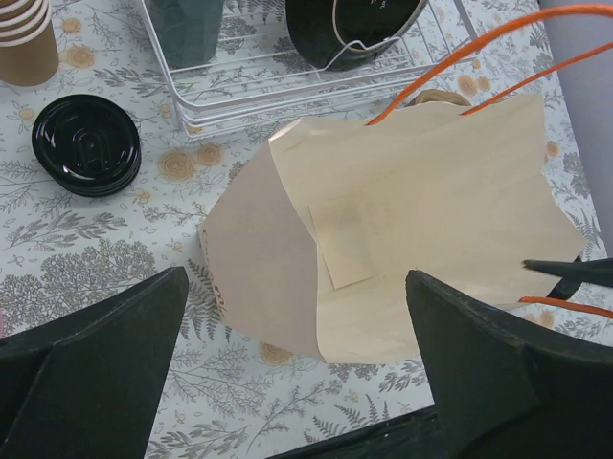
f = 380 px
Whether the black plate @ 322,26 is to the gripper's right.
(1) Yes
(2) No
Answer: (1) Yes
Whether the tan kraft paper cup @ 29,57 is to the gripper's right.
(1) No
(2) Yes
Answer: (1) No
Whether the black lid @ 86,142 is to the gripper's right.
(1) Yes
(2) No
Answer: (2) No
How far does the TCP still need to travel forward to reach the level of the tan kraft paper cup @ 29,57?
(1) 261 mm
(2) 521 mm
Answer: (1) 261 mm
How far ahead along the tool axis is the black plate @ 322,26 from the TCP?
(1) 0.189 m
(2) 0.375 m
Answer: (2) 0.375 m
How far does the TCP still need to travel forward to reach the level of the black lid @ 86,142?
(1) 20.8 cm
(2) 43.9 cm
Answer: (1) 20.8 cm
